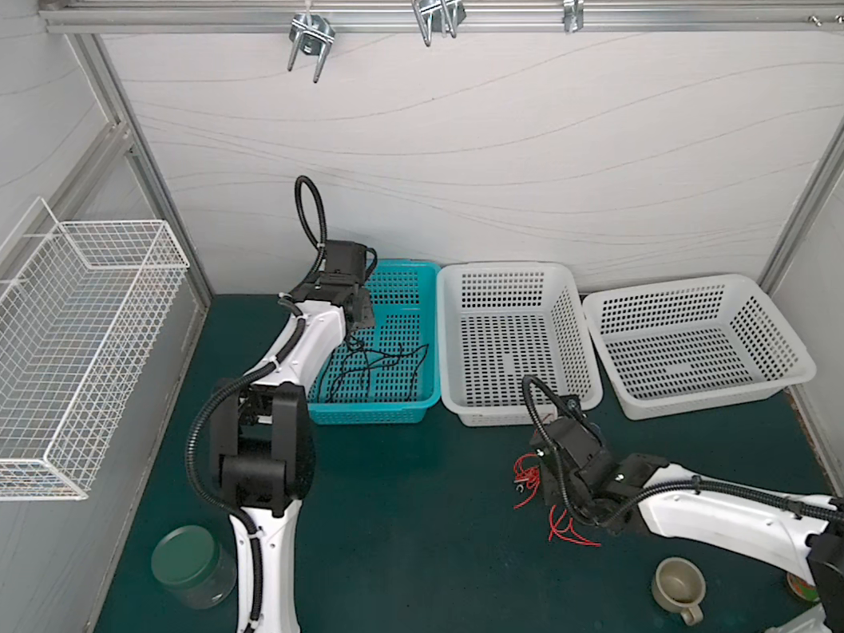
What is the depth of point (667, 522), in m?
0.610
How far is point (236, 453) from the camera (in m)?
0.598
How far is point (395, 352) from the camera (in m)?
1.146
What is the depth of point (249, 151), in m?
1.039
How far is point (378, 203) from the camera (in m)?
1.141
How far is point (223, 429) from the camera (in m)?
0.595
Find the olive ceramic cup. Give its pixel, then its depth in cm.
(679, 584), 85.5 cm
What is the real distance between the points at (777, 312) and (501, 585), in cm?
70.7
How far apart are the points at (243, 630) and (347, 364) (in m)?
0.496
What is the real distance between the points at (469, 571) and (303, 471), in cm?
37.7
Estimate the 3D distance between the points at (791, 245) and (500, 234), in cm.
57.4
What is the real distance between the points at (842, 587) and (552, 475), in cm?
32.2
